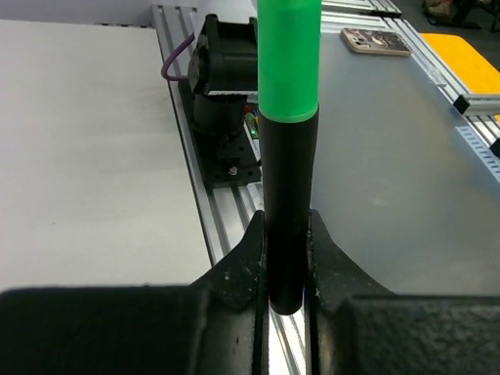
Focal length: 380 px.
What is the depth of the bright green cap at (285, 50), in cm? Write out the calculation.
Actual size ≈ 1.4 cm
Opposite edges: (258, 50), (318, 50)
Size in the image = 318 − 258 = 60 px
Depth = focal length × actual size / size in the image = 380 × 1.4 / 60 = 8.9 cm
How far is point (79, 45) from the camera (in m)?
0.547
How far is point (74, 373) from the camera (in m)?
0.030
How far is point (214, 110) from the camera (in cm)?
44.8
